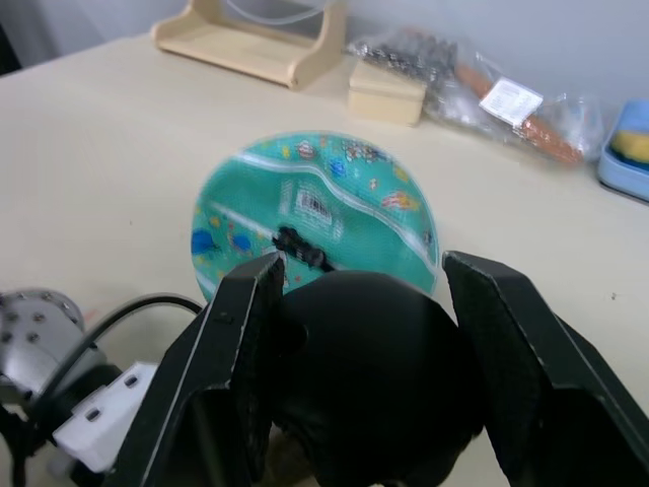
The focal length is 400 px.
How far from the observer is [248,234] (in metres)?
0.292

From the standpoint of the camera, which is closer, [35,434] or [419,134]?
[35,434]

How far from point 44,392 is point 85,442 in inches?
2.21

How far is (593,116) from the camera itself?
50.9cm

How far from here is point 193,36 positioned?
28.24 inches

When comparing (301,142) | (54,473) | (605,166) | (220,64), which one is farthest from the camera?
(220,64)

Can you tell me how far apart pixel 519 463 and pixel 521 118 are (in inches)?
20.24

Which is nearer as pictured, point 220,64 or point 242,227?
point 242,227

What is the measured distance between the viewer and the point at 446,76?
55.1 cm

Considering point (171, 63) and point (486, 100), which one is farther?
point (171, 63)

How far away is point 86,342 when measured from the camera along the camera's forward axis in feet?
0.695

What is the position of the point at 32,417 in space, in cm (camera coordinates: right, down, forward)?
(-15.1, 9.2, 20.1)

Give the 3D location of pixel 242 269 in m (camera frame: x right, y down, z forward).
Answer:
(-0.017, 0.006, 0.080)

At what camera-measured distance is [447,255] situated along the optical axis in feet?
0.310

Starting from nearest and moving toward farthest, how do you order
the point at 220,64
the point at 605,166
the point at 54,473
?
the point at 54,473 < the point at 605,166 < the point at 220,64

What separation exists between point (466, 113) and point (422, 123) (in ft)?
0.198

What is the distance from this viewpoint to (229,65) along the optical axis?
646 millimetres

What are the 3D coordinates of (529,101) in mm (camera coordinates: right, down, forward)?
(257, -173, 492)

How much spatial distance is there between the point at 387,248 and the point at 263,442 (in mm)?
175

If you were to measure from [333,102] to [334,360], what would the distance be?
0.564 meters

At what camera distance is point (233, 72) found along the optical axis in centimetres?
64.7

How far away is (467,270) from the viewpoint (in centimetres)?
8.1

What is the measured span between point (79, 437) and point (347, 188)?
0.187 m
